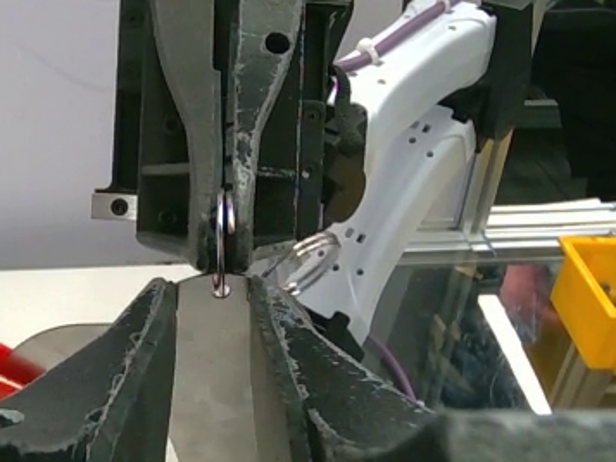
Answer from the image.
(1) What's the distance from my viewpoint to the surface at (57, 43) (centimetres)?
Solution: 63.6
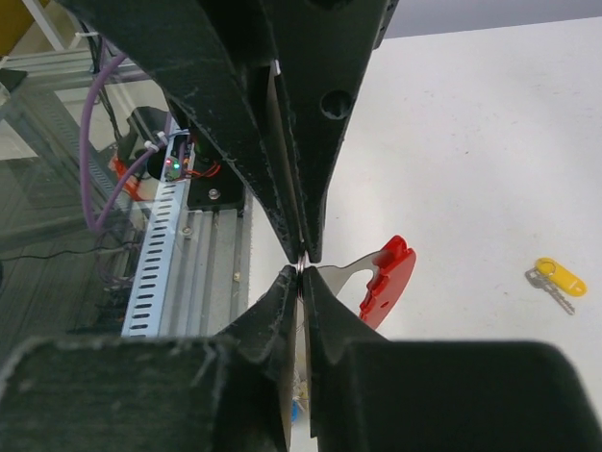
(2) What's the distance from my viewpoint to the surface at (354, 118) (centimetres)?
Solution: 52.7
